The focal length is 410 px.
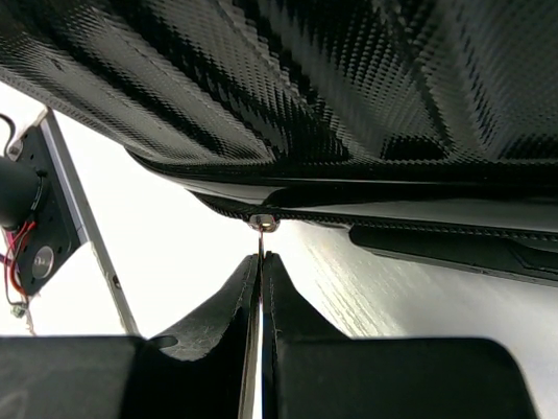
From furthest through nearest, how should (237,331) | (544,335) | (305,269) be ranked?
(305,269), (544,335), (237,331)

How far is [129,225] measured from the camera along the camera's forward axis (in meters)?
0.32

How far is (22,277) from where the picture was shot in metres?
0.37

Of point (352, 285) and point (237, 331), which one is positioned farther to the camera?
point (352, 285)

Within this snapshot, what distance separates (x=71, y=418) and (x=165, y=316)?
255 millimetres

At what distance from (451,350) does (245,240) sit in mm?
229

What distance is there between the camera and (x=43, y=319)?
0.34m

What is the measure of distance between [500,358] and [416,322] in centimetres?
17.0

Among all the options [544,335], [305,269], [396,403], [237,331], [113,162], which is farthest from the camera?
[113,162]

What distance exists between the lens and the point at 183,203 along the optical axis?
29.9cm

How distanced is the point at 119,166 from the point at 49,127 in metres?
0.15

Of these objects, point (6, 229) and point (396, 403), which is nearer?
point (396, 403)

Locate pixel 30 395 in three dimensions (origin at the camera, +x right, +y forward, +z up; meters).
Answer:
(-0.019, 0.031, -0.014)

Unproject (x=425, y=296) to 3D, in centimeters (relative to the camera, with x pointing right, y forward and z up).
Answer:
(6.8, 19.4, -4.1)

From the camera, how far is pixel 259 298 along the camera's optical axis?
0.11 meters

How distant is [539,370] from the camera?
16.3 cm

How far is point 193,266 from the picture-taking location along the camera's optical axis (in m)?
0.27

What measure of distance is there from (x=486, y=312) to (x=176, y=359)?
0.17 metres

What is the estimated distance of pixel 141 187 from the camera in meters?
0.33

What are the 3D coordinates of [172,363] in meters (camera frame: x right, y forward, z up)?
(-0.010, 0.040, -0.015)

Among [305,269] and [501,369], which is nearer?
[501,369]

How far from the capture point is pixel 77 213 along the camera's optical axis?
362 millimetres

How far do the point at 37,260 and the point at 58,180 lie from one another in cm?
7.9
